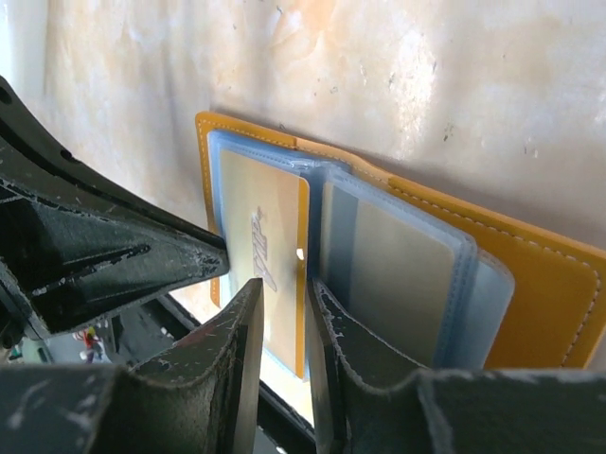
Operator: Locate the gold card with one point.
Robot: [265, 236]
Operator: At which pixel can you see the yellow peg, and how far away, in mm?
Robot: not in this picture
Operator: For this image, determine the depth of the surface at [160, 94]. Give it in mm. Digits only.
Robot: 210
